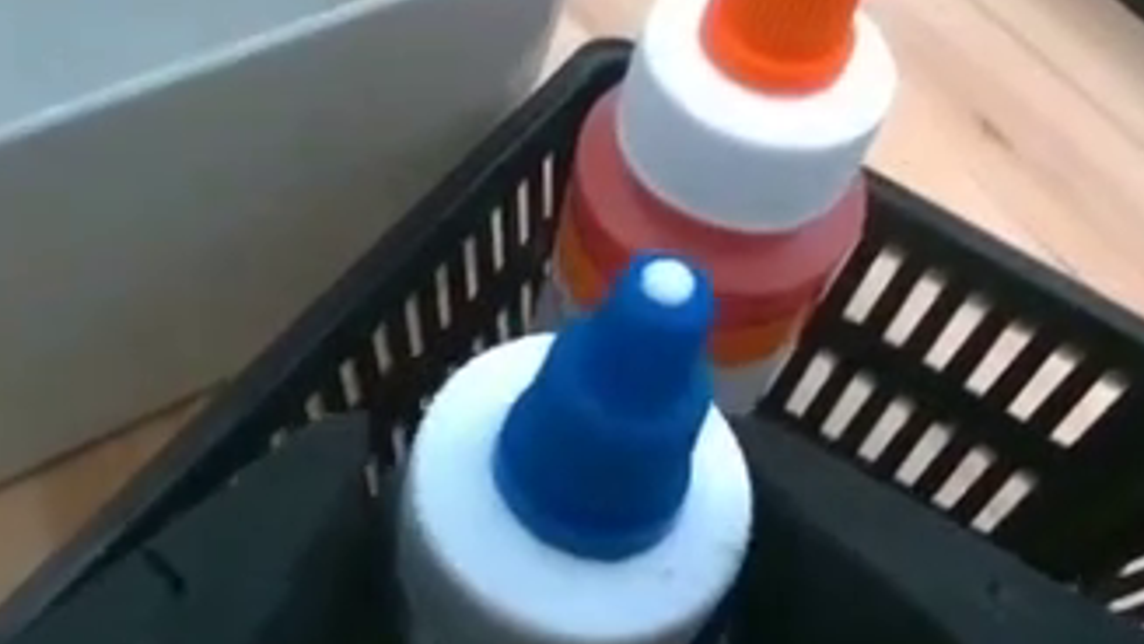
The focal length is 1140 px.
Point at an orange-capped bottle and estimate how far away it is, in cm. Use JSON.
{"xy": [743, 152], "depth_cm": 11.0}
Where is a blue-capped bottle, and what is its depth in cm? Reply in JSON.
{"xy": [575, 484], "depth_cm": 7.5}
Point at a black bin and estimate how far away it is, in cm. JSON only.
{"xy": [1093, 376], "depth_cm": 15.6}
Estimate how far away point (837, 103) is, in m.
0.111
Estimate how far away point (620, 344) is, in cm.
7.1
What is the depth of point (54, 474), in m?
0.189
